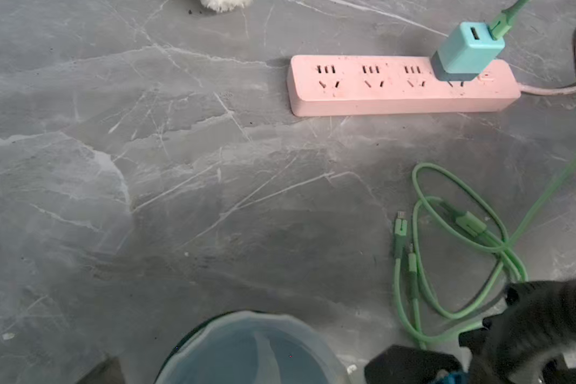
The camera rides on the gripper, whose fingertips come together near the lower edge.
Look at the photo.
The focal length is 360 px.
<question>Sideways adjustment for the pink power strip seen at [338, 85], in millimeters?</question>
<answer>31 millimeters to the right</answer>
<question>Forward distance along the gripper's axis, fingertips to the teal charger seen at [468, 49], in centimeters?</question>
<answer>25.1 centimeters</answer>
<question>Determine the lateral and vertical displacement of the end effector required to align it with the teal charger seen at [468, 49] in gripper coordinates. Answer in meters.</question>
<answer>0.139 meters to the right; 0.039 meters up</answer>
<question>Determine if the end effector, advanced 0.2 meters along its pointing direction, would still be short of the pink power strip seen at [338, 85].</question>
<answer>yep</answer>
